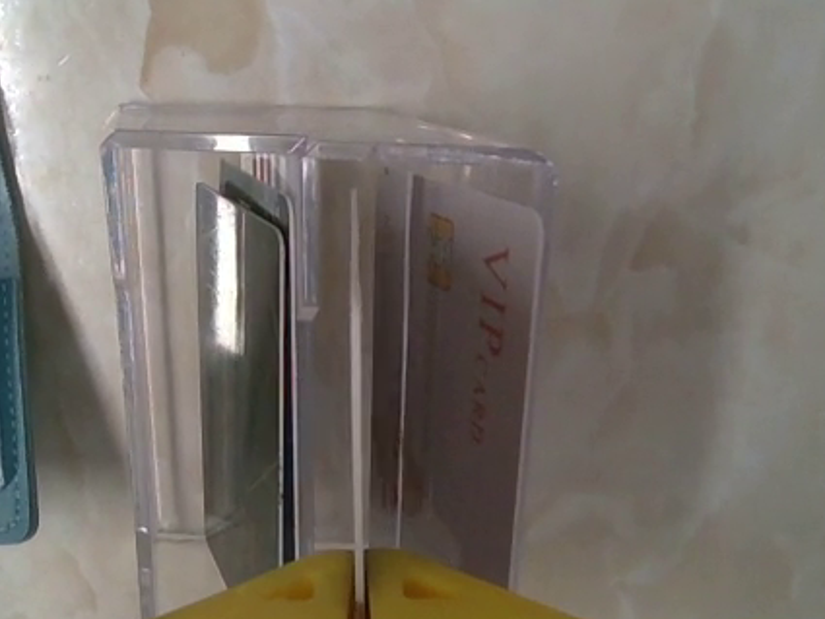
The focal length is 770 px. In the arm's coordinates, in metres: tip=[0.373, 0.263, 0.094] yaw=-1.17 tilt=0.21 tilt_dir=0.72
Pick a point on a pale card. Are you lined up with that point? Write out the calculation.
Pale card: pixel (484, 371)
Spot straight below the gripper: (382, 364)
Offset right in the image ≈ 0.017 m
Offset up in the image ≈ 0.019 m
Image right, in the arm's axes = (cos(yaw), sin(yaw)) = (cos(-1.17), sin(-1.17)) = (0.390, -0.921)
Image up, in the arm's axes = (-sin(yaw), cos(yaw)) = (0.921, 0.390)
Move = offset right * image right + offset up * image up = 0.017 * (0.390, -0.921) + 0.019 * (0.921, 0.390) = (0.024, -0.008) m
New position = tip + move = (0.373, 0.263) + (0.024, -0.008) = (0.397, 0.255) m
Distance to move = sqrt(0.024^2 + (-0.008)^2) = 0.025 m
Lined up (within 0.02 m)? 0.025 >= 0.02, so no
